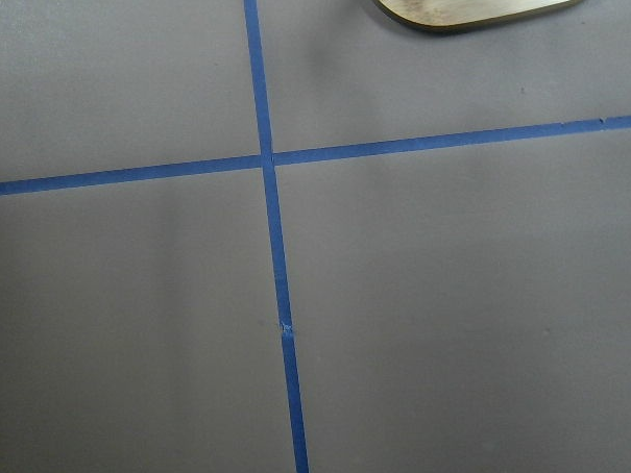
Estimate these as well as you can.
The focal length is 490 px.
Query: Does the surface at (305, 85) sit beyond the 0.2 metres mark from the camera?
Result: Yes.
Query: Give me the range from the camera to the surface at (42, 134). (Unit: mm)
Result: About 374 millimetres from the camera.
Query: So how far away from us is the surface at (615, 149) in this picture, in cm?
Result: Maybe 38.0 centimetres.
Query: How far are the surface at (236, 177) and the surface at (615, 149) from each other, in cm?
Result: ~29.9 centimetres
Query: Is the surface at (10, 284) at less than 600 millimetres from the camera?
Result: Yes.
